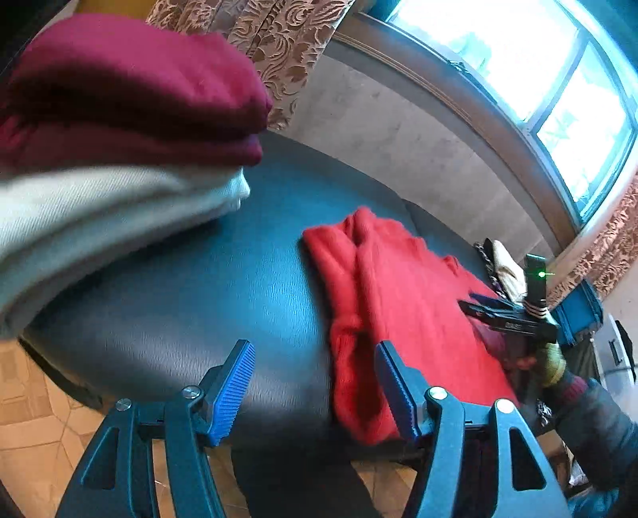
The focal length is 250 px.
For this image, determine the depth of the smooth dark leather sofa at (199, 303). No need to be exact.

approx. 0.16 meters

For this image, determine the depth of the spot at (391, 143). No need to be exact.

approx. 0.63 meters

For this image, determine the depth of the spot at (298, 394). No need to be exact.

approx. 0.16 meters

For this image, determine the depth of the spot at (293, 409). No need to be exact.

approx. 0.15 meters

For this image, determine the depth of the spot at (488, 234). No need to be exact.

approx. 0.78 meters

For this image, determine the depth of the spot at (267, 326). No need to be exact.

approx. 0.18 meters

